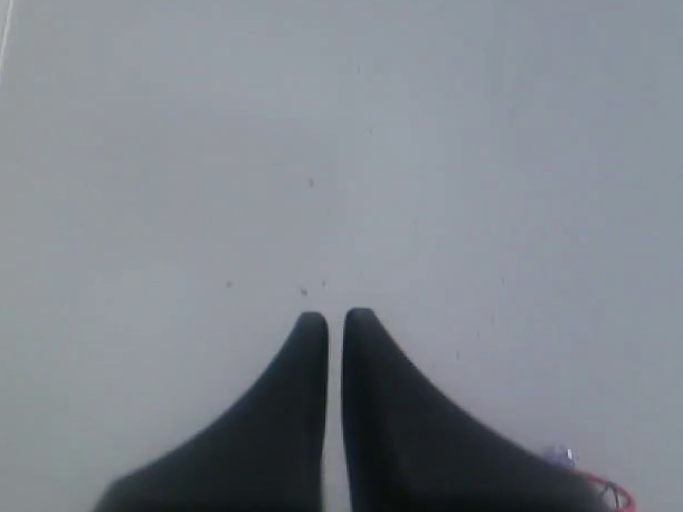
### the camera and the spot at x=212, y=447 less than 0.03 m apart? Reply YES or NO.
NO

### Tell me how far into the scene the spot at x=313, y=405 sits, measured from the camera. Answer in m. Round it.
0.08 m

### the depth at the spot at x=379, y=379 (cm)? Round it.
9 cm

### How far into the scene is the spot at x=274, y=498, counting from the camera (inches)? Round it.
2 in

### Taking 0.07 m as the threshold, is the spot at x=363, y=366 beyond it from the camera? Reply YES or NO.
YES

